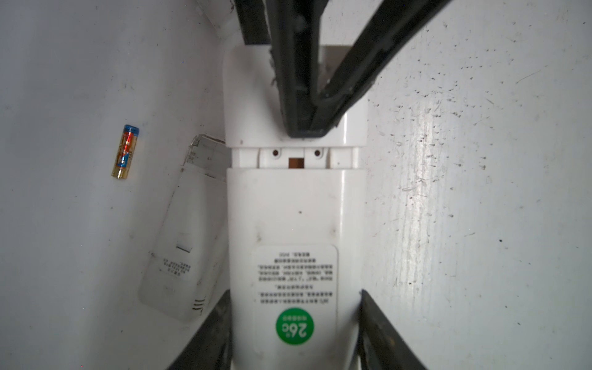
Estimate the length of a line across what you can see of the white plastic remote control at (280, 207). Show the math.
True span ≈ 5.3 cm
Edges: (228, 207), (364, 207)
Span in the image = 364 - 228 = 136 px
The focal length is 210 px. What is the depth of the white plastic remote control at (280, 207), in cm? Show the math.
Distance = focal length · true span / span in the image = 210 · 5.3 / 136 = 8.2 cm
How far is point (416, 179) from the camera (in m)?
0.16
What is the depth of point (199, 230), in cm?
15.5
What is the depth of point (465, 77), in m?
0.16
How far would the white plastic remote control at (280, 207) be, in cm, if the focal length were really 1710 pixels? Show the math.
Distance = focal length · true span / span in the image = 1710 · 5.3 / 136 = 66.6 cm
